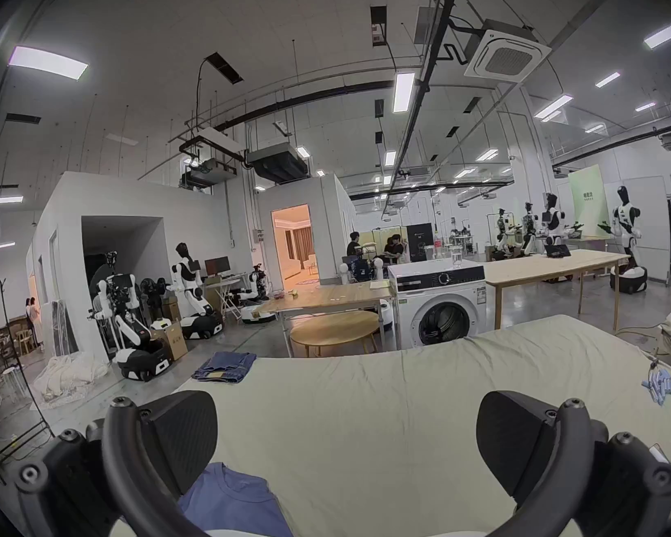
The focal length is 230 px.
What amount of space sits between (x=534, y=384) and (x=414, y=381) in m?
0.421

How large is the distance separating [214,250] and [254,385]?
5475mm

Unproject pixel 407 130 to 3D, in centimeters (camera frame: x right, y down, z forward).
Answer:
(174.7, -342.4, 492.5)

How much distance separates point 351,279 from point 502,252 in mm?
4789

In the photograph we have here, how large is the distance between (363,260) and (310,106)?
545.0 centimetres

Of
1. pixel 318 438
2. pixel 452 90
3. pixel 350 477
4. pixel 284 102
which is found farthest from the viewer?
pixel 452 90

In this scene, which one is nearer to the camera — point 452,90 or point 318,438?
point 318,438

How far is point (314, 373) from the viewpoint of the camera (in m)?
0.917

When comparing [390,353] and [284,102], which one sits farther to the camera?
[284,102]

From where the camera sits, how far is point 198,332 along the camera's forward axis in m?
3.097

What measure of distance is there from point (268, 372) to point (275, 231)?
20.012 ft

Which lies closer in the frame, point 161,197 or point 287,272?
point 161,197

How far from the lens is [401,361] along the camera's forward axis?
2.936 feet

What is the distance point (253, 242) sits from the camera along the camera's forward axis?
19.846 ft

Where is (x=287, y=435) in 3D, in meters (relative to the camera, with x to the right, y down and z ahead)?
(-0.142, 0.472, 0.539)

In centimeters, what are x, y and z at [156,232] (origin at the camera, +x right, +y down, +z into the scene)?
(-386.8, -80.5, 403.6)

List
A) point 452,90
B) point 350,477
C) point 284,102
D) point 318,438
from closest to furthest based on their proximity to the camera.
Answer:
point 350,477 → point 318,438 → point 284,102 → point 452,90

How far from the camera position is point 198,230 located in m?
4.995

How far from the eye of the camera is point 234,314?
430.0cm

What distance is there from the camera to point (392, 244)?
598.3 cm

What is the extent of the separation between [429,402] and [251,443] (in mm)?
541

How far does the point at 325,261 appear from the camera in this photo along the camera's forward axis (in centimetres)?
644.0

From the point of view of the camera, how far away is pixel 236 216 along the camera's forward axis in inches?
230.47
